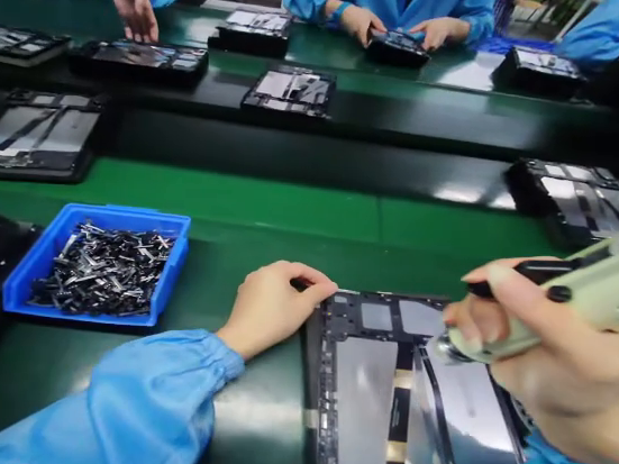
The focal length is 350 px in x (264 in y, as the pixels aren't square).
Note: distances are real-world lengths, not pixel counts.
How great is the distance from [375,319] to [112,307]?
9.29 inches

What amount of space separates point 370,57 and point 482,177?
1.909ft

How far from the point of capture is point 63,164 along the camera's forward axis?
1.367 ft

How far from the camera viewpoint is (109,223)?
1.109 ft

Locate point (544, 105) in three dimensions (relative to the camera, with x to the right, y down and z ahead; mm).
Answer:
(562, -409, 929)

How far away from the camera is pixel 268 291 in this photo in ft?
0.96

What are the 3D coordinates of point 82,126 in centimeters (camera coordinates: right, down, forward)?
(-33.1, -20.5, 47.8)

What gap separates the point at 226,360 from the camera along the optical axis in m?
0.24

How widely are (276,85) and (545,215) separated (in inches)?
21.67

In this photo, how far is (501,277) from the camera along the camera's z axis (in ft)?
0.56

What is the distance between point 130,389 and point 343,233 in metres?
0.32

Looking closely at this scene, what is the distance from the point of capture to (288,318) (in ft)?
0.93

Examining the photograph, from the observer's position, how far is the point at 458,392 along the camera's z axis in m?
0.38

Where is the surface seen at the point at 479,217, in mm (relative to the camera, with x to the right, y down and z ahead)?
(240, -29, 543)

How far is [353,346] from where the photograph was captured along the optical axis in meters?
0.31

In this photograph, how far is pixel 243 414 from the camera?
27.8 cm
